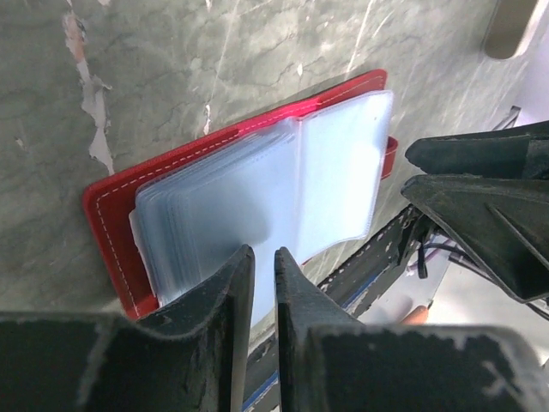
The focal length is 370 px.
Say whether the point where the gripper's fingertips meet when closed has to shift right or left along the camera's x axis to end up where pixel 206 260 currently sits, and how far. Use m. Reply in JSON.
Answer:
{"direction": "left", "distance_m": 0.020}

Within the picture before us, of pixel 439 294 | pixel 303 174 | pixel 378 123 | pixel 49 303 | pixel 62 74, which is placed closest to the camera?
pixel 62 74

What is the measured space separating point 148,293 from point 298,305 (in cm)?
7.3

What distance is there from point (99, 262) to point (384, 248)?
0.292m

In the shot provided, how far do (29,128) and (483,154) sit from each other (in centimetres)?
18.7

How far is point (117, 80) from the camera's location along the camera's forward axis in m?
0.098

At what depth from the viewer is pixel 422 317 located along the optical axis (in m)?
0.701

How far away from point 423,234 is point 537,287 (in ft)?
0.788

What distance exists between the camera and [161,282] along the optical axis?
0.424 feet

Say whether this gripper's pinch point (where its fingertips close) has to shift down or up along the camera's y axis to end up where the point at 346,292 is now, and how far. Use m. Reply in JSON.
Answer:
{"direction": "down", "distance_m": 0.058}

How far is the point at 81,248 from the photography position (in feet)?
0.369

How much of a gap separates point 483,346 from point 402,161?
27.6 cm

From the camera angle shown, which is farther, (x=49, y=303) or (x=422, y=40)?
(x=422, y=40)

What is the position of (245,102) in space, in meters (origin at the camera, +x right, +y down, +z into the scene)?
(-0.011, -0.038, 0.137)

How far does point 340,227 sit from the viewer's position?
0.693 ft

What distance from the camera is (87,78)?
92 millimetres

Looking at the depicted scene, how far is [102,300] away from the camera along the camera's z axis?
0.419 feet

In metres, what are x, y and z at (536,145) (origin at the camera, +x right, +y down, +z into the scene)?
(0.123, -0.028, 0.171)

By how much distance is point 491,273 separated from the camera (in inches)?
6.90

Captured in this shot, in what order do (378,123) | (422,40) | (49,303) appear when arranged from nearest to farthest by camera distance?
(49,303) → (378,123) → (422,40)

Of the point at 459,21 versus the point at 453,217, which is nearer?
the point at 453,217

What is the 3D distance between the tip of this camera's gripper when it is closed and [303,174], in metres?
0.041

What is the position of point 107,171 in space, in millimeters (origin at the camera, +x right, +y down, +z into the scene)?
(-48, -10, 108)

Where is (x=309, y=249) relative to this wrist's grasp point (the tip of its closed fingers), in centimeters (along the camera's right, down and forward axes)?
(2.4, 0.5, 5.5)

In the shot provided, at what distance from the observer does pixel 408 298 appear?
2.001 feet

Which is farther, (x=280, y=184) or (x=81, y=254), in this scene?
(x=280, y=184)
